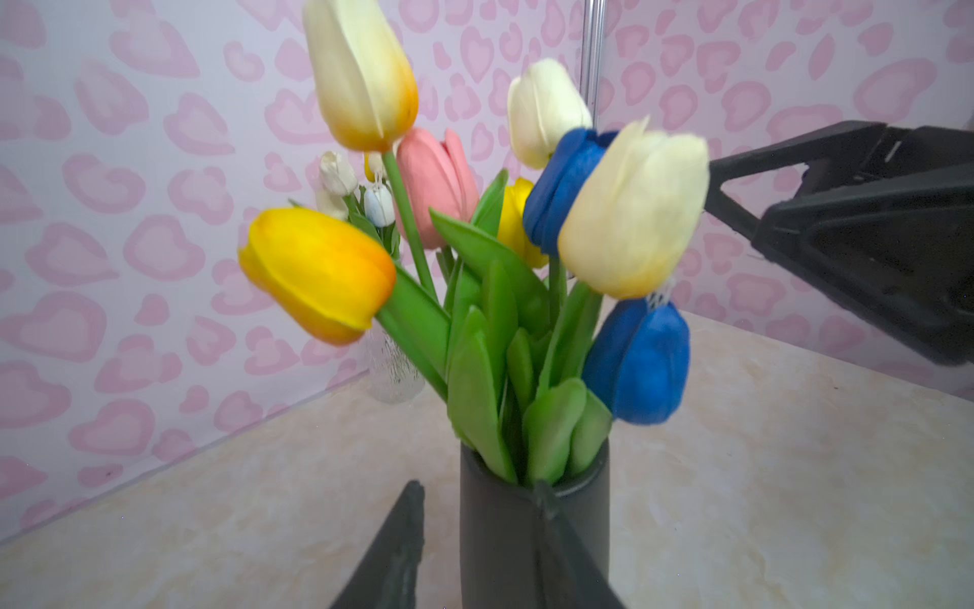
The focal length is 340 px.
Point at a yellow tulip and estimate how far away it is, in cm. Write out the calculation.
Pixel: (367, 90)
Endpoints: (315, 81), (409, 63)
Size in the image = sqrt((409 - 315)^2 + (81 - 63)^2) = 96 px
Actual size: about 3.2 cm
Depth = focal length * actual size / size in the image = 340 * 3.2 / 96 = 11.3 cm
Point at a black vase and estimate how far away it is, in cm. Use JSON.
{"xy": [580, 500], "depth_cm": 14.0}
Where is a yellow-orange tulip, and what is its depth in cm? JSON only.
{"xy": [512, 208], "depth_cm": 15.4}
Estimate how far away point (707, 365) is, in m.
0.54
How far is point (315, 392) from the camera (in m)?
0.56
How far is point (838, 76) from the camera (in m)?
0.50
